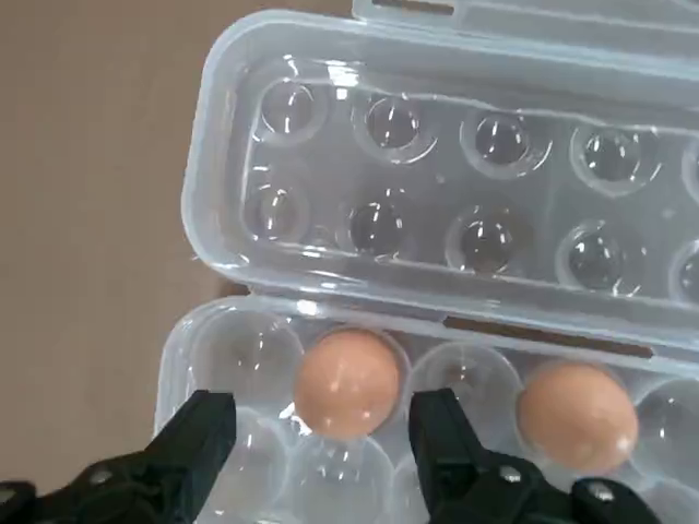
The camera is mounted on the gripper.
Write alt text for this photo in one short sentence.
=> A black gripper reaches over an open clear plastic carton holding two brown eggs.
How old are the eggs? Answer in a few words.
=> Can't tell from the photo.
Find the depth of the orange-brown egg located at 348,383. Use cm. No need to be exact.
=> 16 centimeters.
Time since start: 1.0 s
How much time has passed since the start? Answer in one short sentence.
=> 1.0 s has passed since the start.
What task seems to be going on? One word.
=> Grasping
